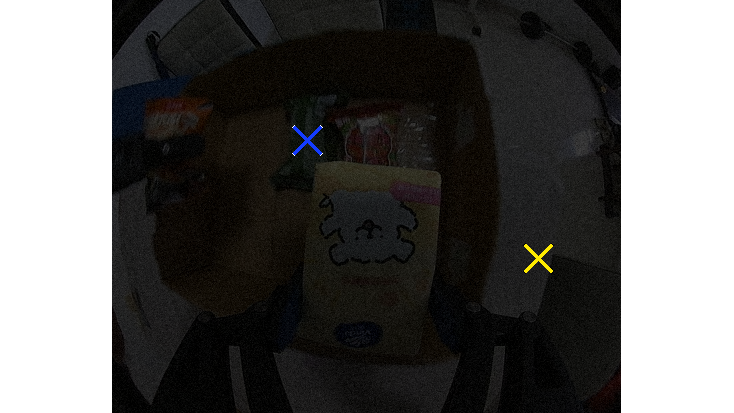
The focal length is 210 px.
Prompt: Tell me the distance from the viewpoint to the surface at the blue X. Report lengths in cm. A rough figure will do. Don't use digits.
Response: twenty centimetres

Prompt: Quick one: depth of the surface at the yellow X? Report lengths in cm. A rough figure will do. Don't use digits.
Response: twenty-one centimetres

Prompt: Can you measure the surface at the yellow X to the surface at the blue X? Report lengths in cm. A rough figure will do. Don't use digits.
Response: thirty-three centimetres

